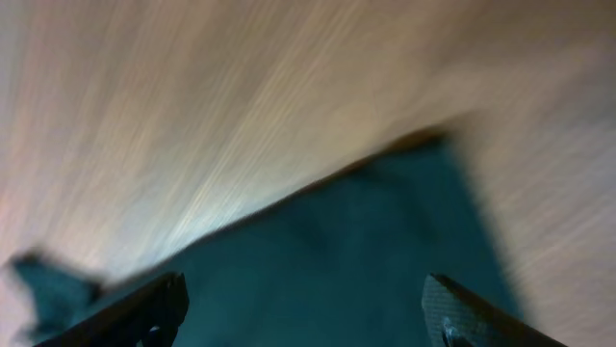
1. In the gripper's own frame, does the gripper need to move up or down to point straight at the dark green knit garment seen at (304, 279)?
down
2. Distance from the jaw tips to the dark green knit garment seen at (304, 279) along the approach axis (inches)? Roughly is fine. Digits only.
4
